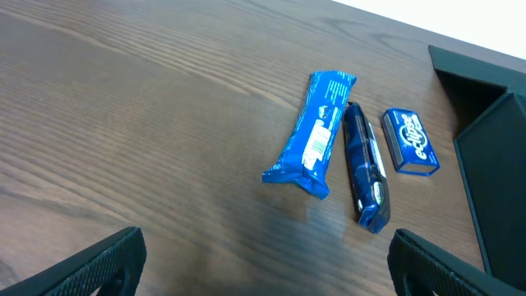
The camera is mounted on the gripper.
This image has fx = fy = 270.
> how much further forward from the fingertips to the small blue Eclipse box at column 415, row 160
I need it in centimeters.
Around 16 cm
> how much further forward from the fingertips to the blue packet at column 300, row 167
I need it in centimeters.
Around 12 cm
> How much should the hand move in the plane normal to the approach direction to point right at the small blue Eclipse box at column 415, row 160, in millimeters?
151 mm to the right / 56 mm down
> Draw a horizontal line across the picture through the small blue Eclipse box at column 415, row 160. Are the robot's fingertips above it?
No
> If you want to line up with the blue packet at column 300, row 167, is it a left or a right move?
Right
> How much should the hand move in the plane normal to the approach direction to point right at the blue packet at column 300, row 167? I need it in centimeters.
3 cm to the right / 4 cm down
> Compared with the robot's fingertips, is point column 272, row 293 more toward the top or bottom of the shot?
Bottom
